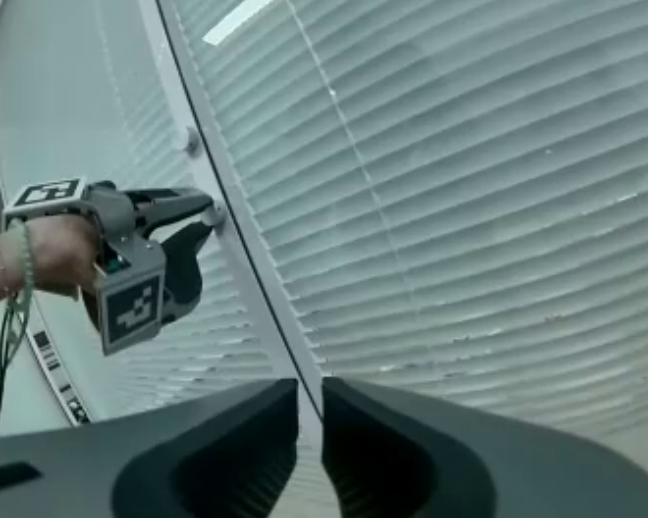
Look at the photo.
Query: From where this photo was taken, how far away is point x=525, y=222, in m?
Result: 0.229
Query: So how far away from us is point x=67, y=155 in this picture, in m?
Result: 0.501
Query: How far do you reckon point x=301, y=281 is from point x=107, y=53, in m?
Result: 0.533
